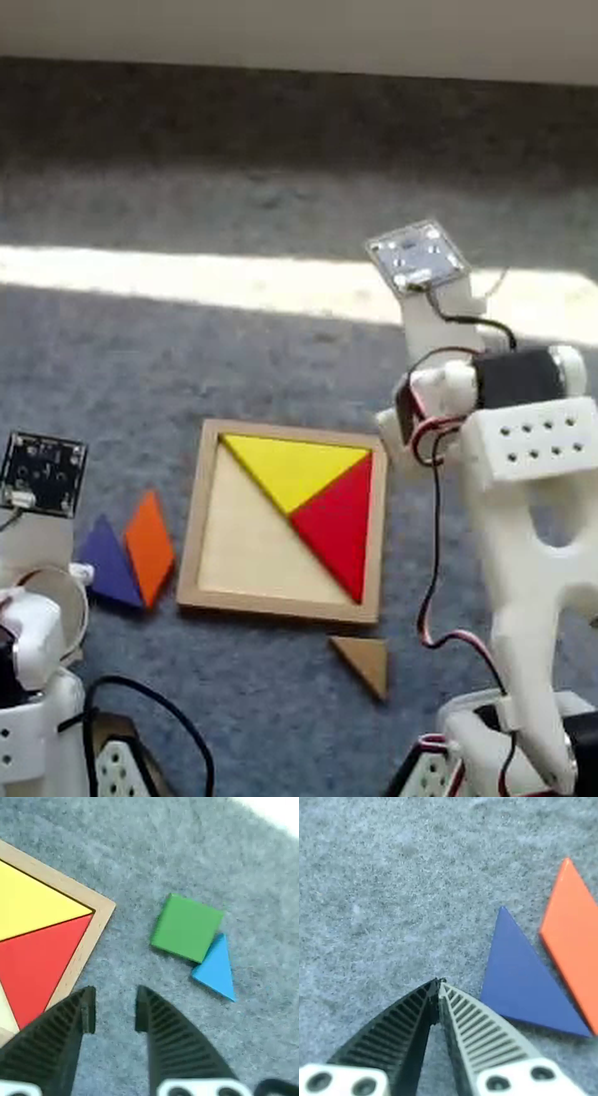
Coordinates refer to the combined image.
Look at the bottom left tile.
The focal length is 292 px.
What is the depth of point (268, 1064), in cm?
20.8
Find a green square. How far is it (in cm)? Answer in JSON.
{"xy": [186, 928], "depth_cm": 17.9}
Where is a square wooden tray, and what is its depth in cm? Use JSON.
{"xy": [30, 867], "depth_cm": 17.4}
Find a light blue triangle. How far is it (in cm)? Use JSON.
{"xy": [215, 970], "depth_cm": 18.6}
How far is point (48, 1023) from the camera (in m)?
0.099
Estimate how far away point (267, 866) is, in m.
0.186
